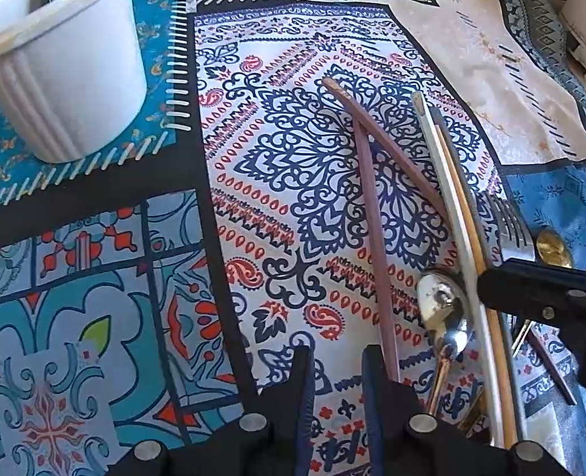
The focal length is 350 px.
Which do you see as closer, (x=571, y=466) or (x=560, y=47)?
(x=571, y=466)

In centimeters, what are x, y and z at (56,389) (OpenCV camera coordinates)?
(-10.7, 6.2, 11.6)

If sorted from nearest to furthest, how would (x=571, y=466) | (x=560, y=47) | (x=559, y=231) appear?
(x=571, y=466) → (x=559, y=231) → (x=560, y=47)

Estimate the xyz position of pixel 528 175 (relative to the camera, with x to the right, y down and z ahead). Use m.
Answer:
(0.154, -0.046, 0.190)

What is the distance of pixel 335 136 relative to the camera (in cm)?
18.3

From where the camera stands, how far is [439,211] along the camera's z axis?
0.16m

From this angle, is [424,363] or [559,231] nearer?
[424,363]

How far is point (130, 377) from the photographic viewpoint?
123mm

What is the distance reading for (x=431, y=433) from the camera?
66 mm

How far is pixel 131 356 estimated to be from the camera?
12.7 cm

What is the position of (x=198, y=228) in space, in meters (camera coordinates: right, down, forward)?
(-0.043, -0.005, 0.153)

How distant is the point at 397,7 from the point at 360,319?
28.6 centimetres

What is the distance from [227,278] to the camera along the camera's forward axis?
14.5 centimetres

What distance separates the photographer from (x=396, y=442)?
2.64 inches

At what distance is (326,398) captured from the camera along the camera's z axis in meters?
0.13

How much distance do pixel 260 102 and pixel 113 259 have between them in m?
0.12

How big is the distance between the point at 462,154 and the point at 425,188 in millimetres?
43

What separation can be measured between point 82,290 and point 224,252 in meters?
0.07

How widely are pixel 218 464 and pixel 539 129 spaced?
28.1 cm

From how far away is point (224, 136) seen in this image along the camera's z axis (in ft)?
0.58

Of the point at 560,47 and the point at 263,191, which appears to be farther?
the point at 560,47

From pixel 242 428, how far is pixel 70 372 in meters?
0.10

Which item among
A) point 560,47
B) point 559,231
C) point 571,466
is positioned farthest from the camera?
point 560,47
